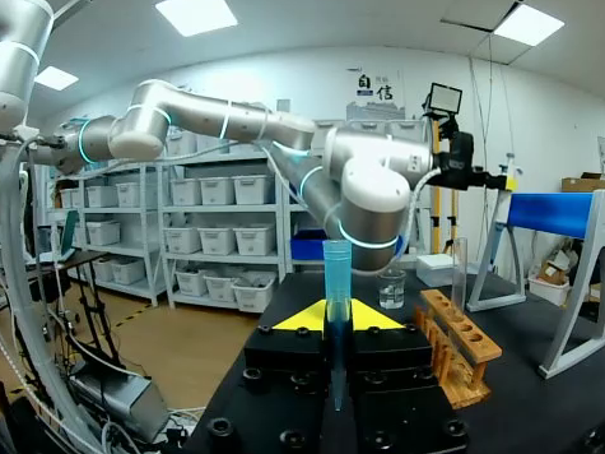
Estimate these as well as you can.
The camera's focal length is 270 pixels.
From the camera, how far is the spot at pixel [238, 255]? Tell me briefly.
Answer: Roughly 2.20 m.
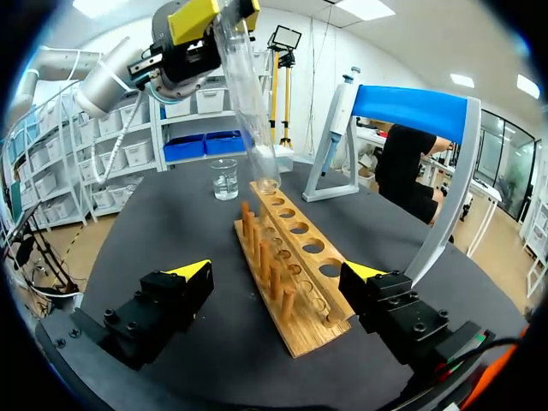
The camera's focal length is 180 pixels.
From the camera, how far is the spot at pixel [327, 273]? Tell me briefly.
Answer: Roughly 0.23 m.
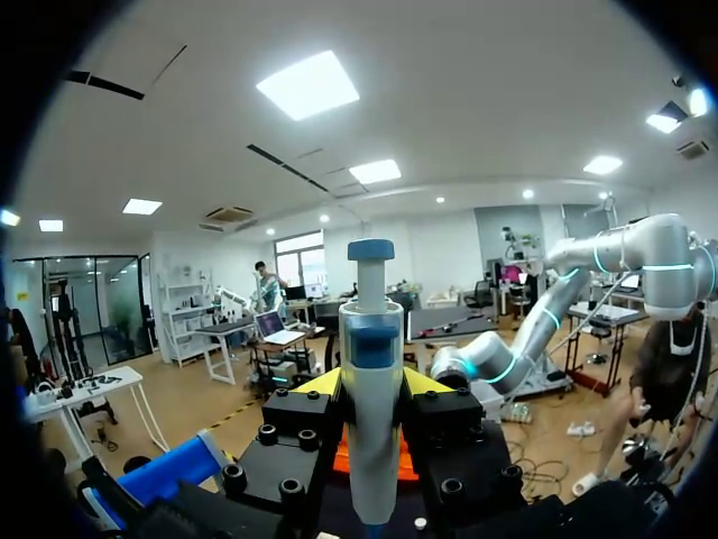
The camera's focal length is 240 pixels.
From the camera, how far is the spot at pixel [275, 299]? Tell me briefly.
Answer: Roughly 3.21 m.
